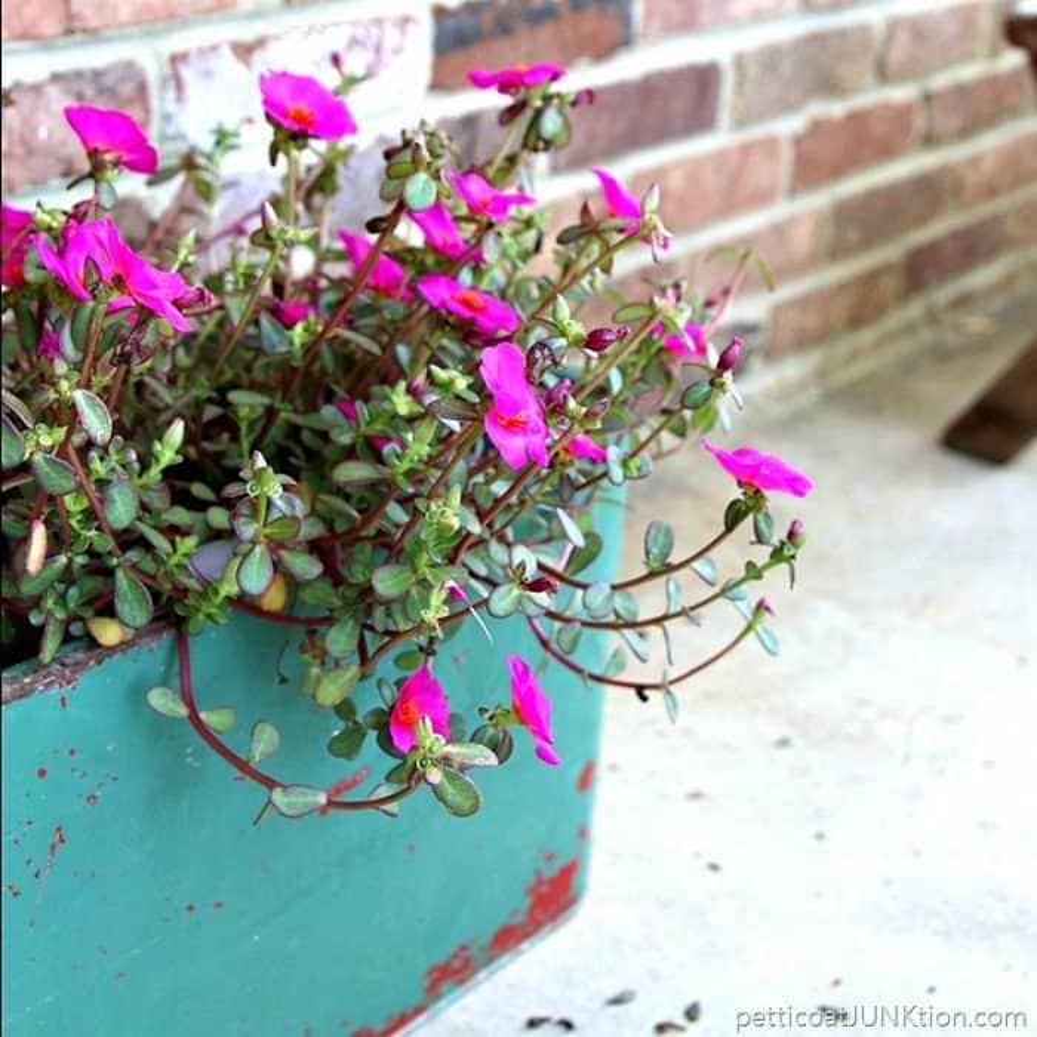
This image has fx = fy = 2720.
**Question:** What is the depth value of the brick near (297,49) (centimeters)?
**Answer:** 180.7

